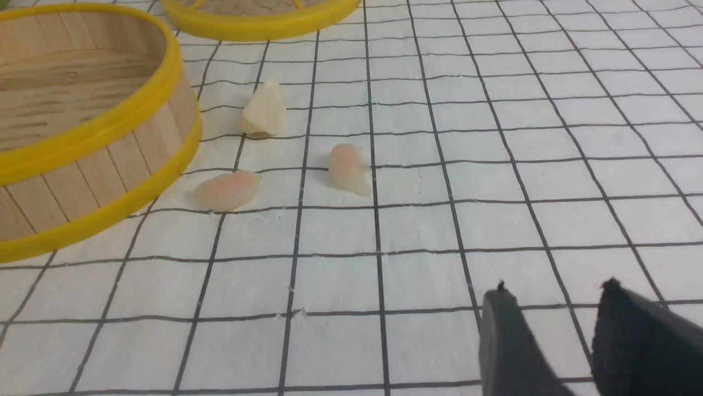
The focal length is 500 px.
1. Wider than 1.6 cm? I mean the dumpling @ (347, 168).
yes
